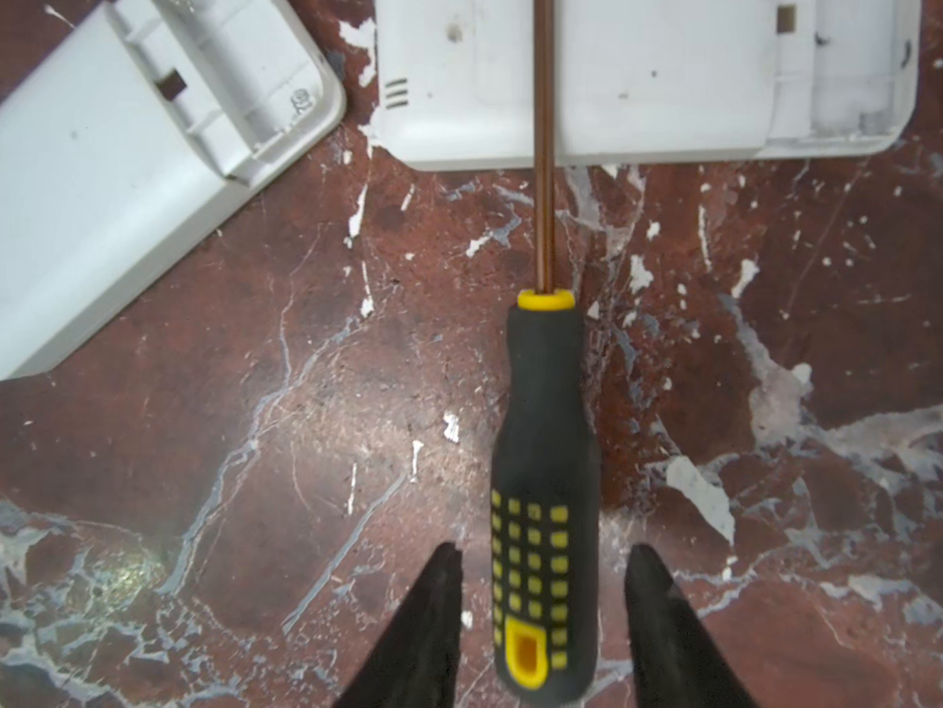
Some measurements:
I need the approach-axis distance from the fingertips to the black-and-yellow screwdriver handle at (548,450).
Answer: 1.4 cm
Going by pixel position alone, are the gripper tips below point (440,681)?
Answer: no
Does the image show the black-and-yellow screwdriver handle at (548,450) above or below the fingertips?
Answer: above
